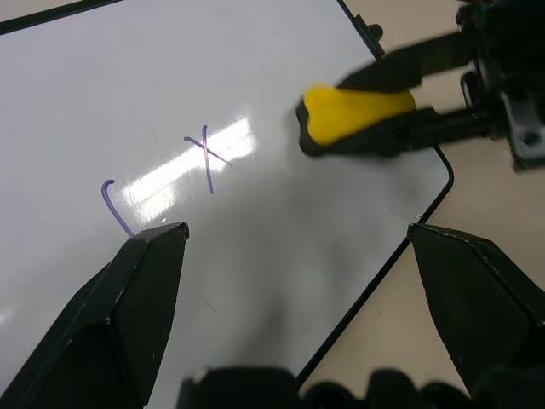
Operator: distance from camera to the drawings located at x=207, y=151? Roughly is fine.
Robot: 18 centimetres
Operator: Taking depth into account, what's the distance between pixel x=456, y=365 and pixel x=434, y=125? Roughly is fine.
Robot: 12 centimetres
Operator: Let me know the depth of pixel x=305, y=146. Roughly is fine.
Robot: 20 centimetres
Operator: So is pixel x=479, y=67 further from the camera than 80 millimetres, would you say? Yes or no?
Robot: yes
